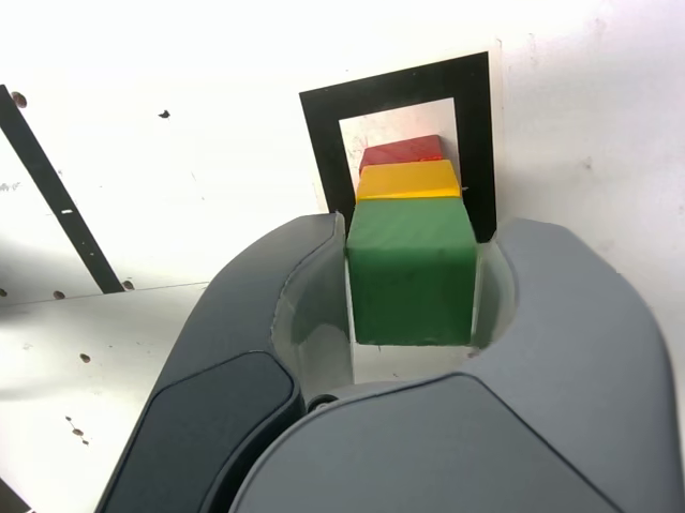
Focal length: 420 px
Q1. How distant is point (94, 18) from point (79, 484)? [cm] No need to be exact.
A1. Approx. 50 cm

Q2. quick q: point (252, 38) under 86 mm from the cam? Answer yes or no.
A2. No

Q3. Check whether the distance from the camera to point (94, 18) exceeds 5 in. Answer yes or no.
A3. Yes

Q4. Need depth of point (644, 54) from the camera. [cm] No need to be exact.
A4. Approx. 20 cm

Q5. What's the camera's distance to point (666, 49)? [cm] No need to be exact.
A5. Approx. 19 cm

